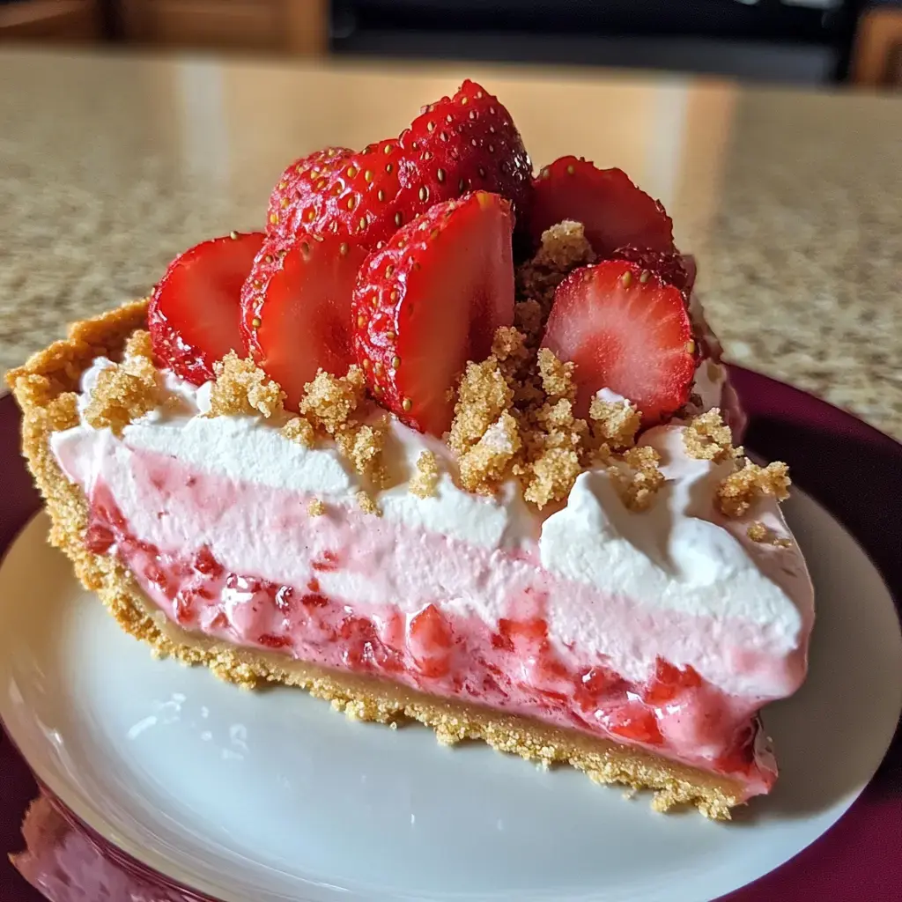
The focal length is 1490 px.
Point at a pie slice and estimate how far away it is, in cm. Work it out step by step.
Location: (441, 477)
Opposite edges: (73, 331), (809, 629)
Size in the image = √((809 − 73)² + (629 − 331)²) = 794 px
True size ≈ 11.2 cm
Distance = focal length × true size ÷ size in the image = 1490 × 11.2 ÷ 794 = 21.0 cm
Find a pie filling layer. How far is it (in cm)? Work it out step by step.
Location: (463, 581)
Opposite edges: (63, 468), (804, 663)
Size in the image = √((804 − 63)² + (663 − 468)²) = 766 px
True size ≈ 10.7 cm
Distance = focal length × true size ÷ size in the image = 1490 × 10.7 ÷ 766 = 20.8 cm
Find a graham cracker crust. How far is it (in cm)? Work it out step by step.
Location: (250, 664)
Opposite edges: (6, 377), (726, 816)
Size in the image = √((726 − 6)² + (816 − 377)²) = 843 px
True size ≈ 12.7 cm
Distance = focal length × true size ÷ size in the image = 1490 × 12.7 ÷ 843 = 22.4 cm
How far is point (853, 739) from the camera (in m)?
0.210
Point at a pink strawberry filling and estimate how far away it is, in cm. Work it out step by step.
Location: (438, 648)
Opposite edges: (85, 540), (767, 757)
Size in the image = √((767 − 85)² + (757 − 540)²) = 716 px
True size ≈ 10.3 cm
Distance = focal length × true size ÷ size in the image = 1490 × 10.3 ÷ 716 = 21.4 cm
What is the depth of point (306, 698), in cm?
22.6
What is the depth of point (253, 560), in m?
0.220
